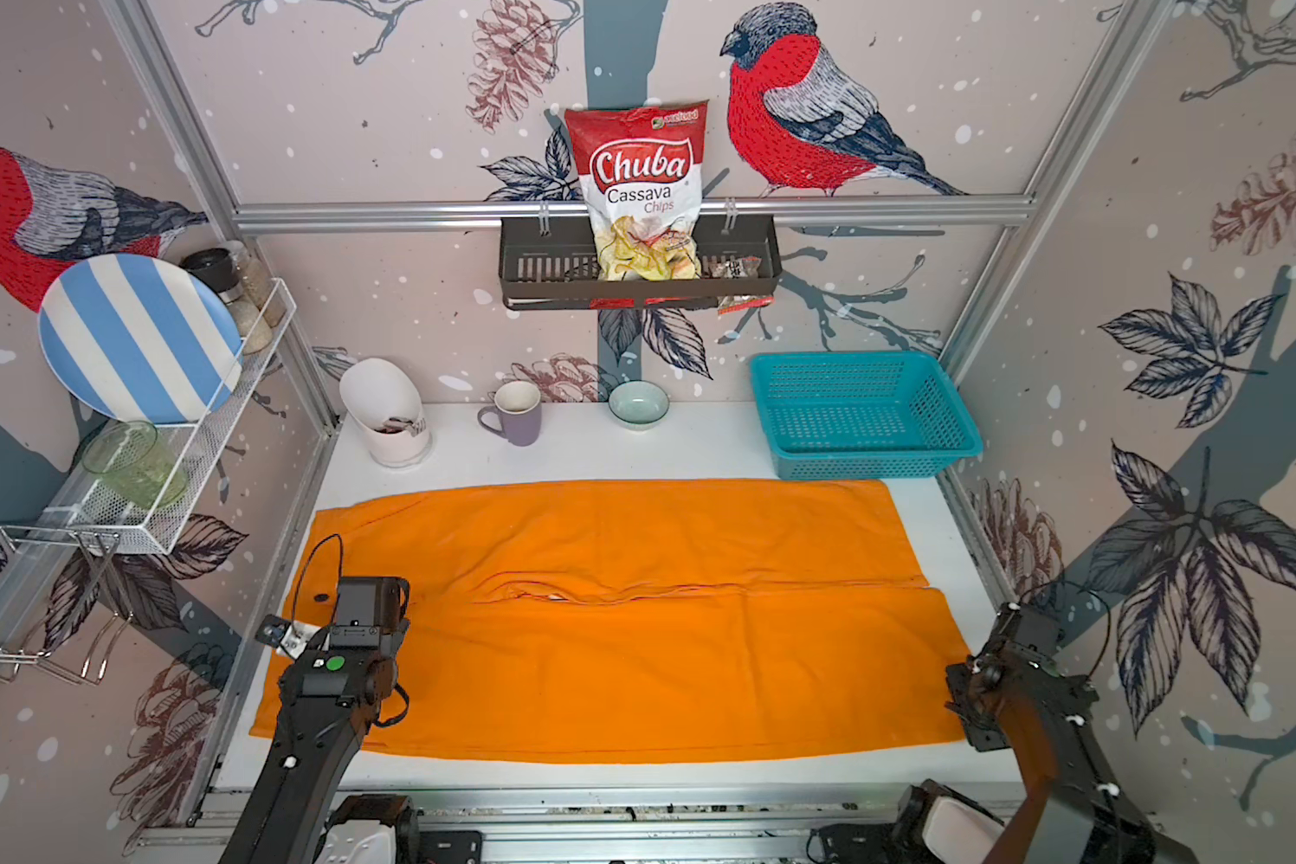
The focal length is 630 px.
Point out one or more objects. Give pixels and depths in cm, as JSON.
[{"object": "aluminium frame crossbar", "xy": [242, 218], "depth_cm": 94.1}, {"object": "red cassava chips bag", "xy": [641, 165], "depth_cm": 81.3}, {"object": "white wire dish rack", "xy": [81, 515], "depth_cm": 64.9}, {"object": "purple mug", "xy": [518, 403], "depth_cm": 117.0}, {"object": "dark lid spice jar", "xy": [216, 265], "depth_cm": 80.5}, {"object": "blue white striped plate", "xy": [148, 343], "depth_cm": 75.0}]
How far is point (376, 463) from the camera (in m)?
1.15
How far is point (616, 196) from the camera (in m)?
0.83
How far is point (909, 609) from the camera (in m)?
0.97
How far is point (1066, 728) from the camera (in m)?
0.53
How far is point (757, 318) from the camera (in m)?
1.16
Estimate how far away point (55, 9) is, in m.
0.68
